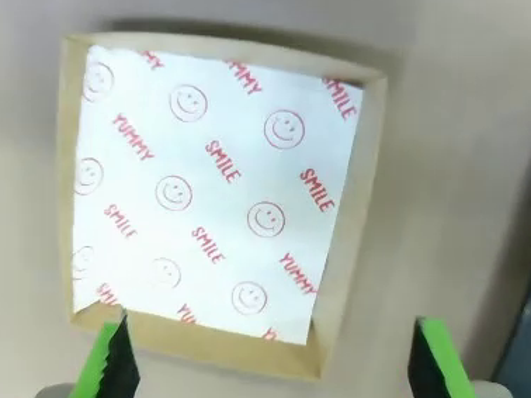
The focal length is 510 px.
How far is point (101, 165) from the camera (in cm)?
23.0
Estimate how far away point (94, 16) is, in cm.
21.0
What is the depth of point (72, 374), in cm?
28.6
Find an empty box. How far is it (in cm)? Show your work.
Location: (207, 346)
Endpoints: (60, 176), (363, 224)
Size in the image = √((363 - 60)² + (224 - 176)²) = 307 px
Physical size ≈ 14.1 cm
Distance = focal length · physical size / size in the image = 510 · 14.1 / 307 = 23.4 cm
